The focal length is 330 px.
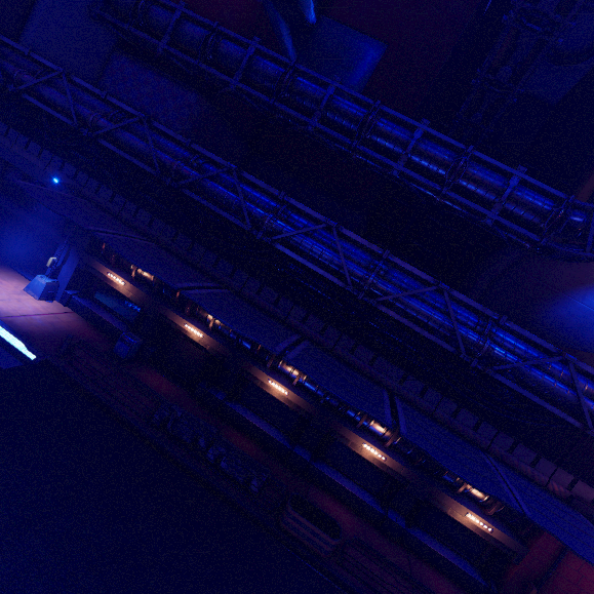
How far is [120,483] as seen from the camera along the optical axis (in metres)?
10.6

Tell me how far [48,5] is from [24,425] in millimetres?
22686

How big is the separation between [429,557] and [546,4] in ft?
81.7

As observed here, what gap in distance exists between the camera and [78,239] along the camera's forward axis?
17.7 metres

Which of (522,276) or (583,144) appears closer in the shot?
(522,276)

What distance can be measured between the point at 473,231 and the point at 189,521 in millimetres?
34152

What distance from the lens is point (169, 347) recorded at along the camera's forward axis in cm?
1749

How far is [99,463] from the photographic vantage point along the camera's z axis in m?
10.8

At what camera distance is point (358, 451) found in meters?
14.9

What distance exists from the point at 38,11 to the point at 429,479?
105 ft

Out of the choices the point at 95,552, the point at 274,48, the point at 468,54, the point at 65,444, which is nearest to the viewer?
the point at 95,552

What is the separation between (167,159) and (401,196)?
88.4 ft

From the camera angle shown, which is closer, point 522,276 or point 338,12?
point 522,276

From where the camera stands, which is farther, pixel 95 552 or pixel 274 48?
pixel 274 48

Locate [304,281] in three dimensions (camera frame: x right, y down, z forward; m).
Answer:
(0.36, -0.73, 15.29)

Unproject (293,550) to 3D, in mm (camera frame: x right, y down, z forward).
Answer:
(-86, 8870, 11586)

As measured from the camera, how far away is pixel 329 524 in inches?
480

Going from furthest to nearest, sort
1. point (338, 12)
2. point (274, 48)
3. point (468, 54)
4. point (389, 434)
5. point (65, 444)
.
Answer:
point (468, 54) → point (338, 12) → point (274, 48) → point (389, 434) → point (65, 444)

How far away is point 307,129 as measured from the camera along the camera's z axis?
17.0m

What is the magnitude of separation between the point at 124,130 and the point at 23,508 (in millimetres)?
14967

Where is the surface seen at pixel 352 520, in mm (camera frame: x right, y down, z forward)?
(2431, 9705, 14258)

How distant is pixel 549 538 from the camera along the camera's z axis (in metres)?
13.0

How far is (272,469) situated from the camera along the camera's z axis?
14630 mm
